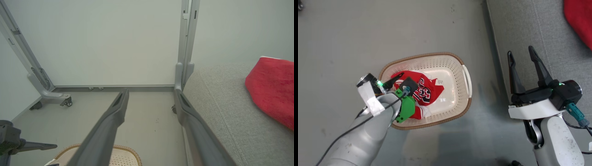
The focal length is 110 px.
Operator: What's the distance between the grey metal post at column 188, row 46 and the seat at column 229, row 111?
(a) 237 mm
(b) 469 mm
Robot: b
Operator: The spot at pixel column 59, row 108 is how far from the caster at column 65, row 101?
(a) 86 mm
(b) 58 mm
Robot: a
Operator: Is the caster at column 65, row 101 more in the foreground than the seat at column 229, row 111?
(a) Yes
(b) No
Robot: b
